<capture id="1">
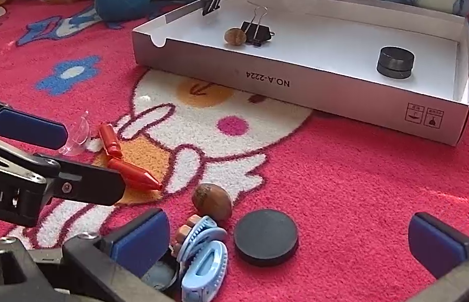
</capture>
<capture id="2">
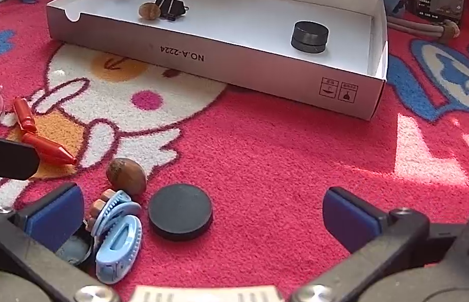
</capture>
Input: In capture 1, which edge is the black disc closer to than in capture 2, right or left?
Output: right
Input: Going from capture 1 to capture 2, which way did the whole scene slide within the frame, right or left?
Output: left
